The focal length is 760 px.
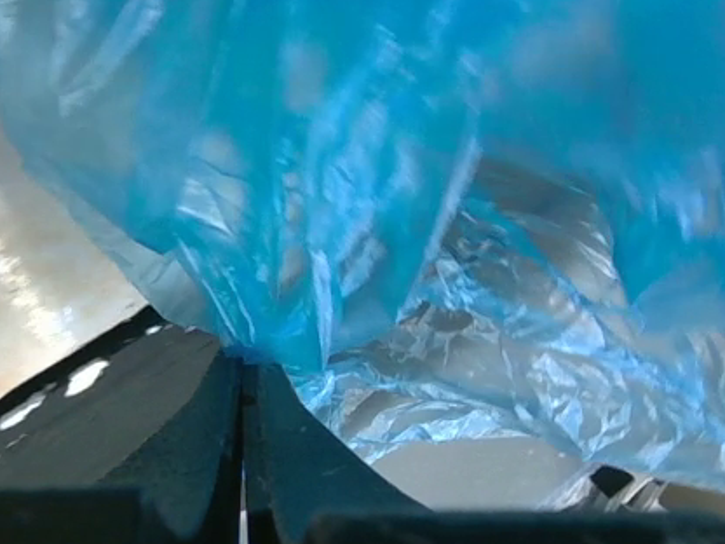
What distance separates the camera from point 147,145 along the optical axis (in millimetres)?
128

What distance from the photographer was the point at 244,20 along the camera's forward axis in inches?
5.09

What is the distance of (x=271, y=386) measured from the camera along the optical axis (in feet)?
0.391

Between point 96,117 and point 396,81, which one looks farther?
point 396,81

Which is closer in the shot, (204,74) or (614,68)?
(204,74)

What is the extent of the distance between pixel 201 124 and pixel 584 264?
0.093 metres

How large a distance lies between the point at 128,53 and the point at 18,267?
49 millimetres

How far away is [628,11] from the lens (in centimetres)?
17.1

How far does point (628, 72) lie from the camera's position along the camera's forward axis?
172mm

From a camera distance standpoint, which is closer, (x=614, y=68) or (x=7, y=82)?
(x=7, y=82)

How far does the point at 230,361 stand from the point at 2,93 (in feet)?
0.194

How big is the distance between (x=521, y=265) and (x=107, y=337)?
0.096 meters

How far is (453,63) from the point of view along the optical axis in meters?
0.153

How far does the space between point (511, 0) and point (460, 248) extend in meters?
0.052

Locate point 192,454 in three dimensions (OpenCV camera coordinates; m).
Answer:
(-0.021, 0.022, 0.089)

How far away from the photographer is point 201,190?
132 mm

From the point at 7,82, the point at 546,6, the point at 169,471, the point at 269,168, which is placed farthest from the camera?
the point at 546,6

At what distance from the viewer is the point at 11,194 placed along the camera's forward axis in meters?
0.128

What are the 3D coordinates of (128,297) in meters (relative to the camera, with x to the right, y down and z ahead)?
(-0.053, 0.006, 0.166)

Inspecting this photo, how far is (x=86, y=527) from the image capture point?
3.2 centimetres

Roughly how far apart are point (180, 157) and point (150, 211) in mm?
11

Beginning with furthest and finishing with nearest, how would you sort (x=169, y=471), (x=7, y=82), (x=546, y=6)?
(x=546, y=6)
(x=7, y=82)
(x=169, y=471)

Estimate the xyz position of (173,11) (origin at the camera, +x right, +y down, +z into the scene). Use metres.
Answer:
(-0.032, -0.044, 0.123)
